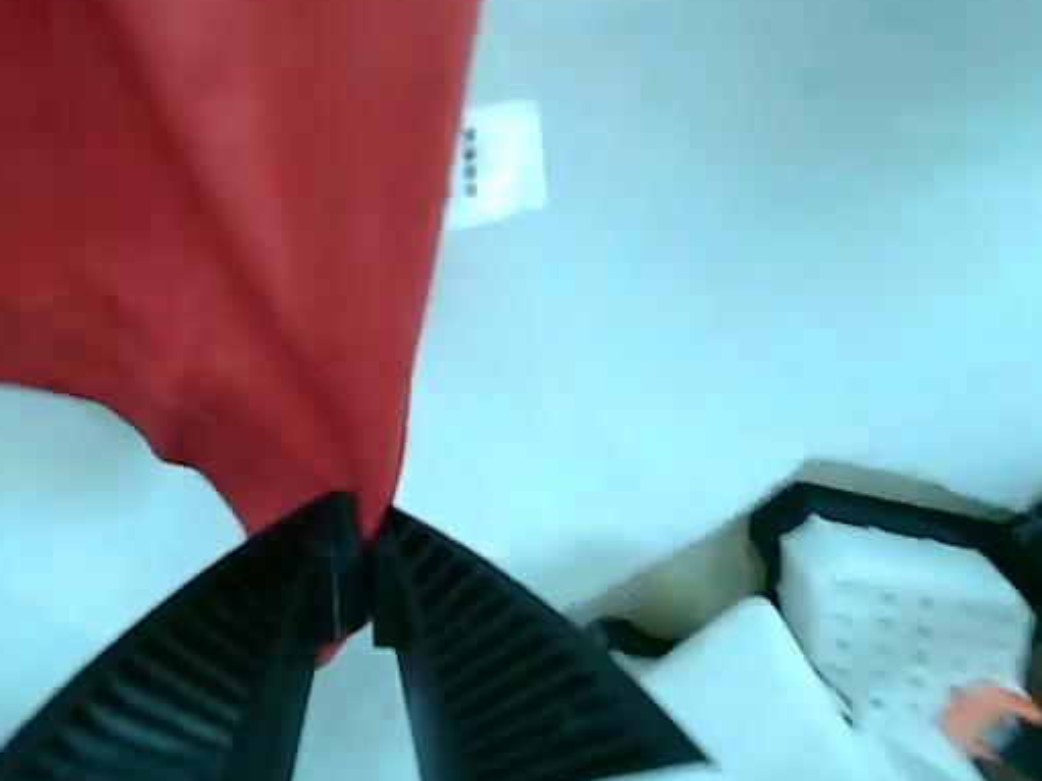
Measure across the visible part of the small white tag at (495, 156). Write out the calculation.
True span: about 1.9 cm
Edges: (495, 105), (495, 221)
Span in the image = 221 - 105 = 116 px
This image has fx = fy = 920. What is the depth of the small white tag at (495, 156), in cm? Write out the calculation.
Distance from the camera = focal length * true span / span in the image = 920 * 1.9 / 116 = 15.1 cm
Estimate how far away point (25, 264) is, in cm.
15.0
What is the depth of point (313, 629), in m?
0.114
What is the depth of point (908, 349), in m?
0.185
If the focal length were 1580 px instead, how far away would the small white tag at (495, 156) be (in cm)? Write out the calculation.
Distance from the camera = focal length * true span / span in the image = 1580 * 1.9 / 116 = 25.9 cm
